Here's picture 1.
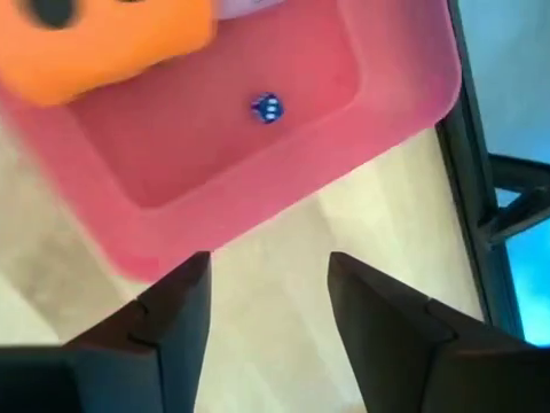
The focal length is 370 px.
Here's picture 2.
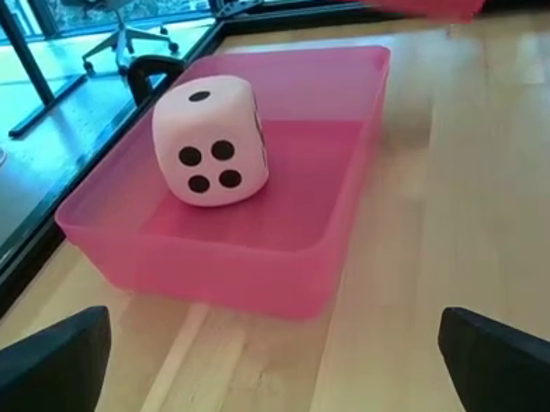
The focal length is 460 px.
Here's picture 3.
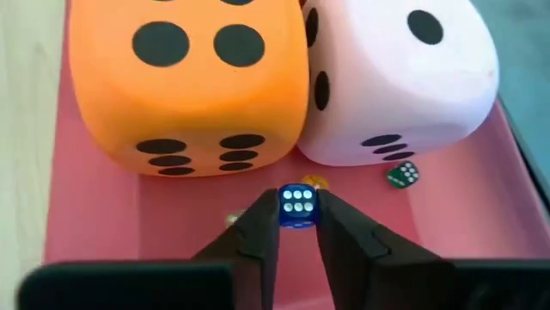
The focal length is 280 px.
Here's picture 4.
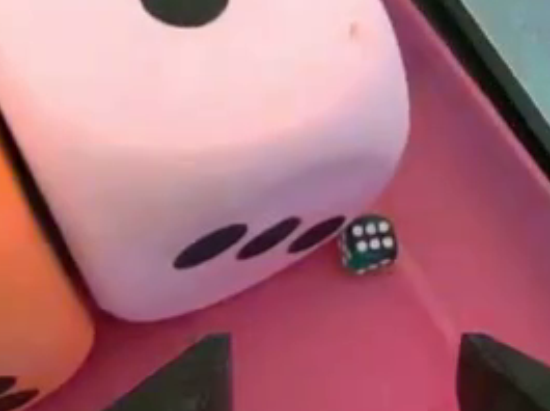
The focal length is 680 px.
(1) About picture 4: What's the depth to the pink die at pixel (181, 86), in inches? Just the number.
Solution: 4.9
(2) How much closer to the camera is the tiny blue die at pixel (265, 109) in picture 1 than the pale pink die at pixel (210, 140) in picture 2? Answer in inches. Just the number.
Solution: 4.1
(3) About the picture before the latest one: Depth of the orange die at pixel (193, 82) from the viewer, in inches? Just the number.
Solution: 3.5
